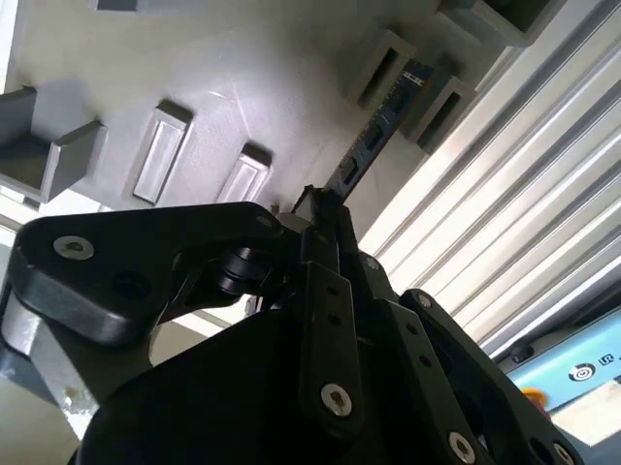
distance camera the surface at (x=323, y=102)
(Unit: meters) 0.197 m
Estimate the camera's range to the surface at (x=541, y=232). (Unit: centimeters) 24.8 cm
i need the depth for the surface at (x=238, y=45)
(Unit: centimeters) 18.3 cm
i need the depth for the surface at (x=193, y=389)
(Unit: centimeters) 6.2 cm
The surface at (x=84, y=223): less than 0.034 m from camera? No
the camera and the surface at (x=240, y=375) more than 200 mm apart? No
